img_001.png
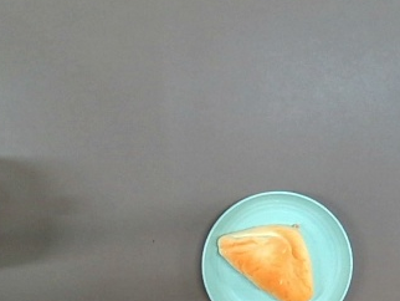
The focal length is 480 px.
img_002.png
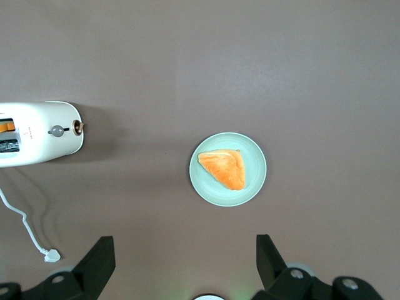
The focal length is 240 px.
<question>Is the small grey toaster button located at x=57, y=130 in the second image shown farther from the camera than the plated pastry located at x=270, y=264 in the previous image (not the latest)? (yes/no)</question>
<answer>No.</answer>
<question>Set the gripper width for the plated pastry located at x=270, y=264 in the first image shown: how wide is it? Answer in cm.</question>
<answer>10.5 cm.</answer>
